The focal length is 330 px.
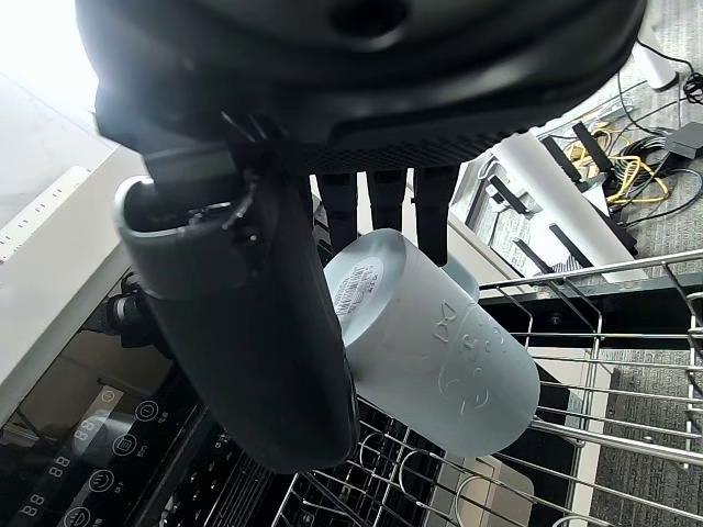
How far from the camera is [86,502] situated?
219 millimetres

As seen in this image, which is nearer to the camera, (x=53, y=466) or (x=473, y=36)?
(x=473, y=36)

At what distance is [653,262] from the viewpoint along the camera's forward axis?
0.574 feet

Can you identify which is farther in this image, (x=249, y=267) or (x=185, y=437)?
(x=185, y=437)

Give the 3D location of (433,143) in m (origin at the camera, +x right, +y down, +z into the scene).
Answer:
(0.016, -0.025, 0.064)

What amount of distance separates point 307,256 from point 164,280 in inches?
0.97

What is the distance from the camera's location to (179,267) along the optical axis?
53mm

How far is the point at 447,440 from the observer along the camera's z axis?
126mm

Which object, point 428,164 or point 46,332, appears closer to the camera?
point 428,164

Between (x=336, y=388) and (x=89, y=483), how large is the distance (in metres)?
0.26

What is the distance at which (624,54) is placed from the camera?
46 millimetres

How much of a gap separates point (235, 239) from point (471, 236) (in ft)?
1.72

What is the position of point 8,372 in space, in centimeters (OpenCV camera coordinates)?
(-19.0, 5.6, 18.1)

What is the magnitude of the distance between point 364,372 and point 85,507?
0.834 feet

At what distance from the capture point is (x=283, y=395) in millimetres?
69

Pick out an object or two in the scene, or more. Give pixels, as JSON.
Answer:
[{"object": "pale blue cup", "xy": [439, 362]}]

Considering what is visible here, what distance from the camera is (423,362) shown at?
0.10m

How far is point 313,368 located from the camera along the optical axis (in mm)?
69
